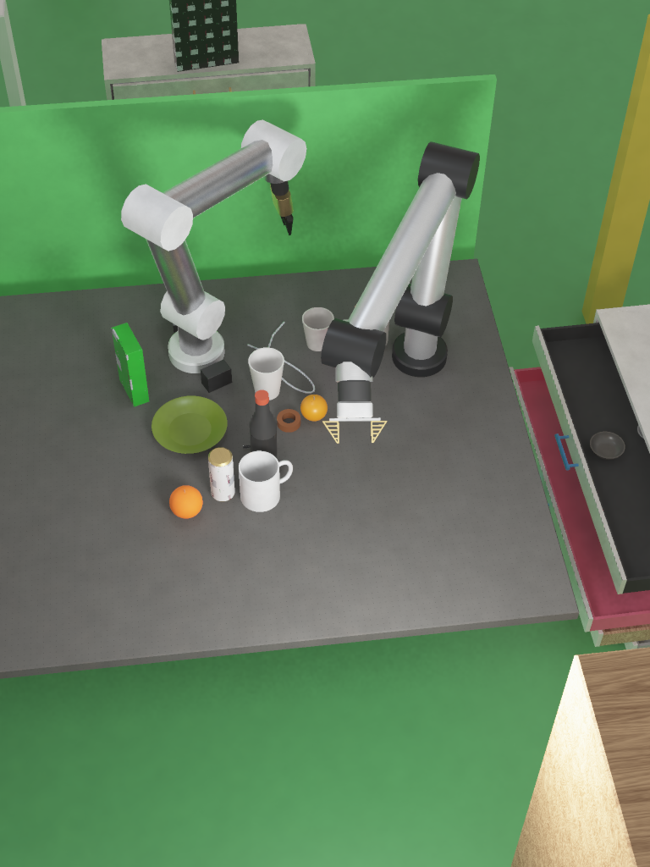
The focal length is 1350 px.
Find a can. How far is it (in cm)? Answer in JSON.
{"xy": [221, 474], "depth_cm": 291.5}
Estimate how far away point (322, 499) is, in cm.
300.3
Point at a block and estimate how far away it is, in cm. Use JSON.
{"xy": [216, 376], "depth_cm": 317.1}
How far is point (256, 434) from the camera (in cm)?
295.2
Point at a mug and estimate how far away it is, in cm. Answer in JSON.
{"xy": [261, 480], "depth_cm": 302.9}
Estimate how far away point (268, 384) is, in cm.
313.4
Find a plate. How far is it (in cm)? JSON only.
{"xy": [189, 424], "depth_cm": 313.1}
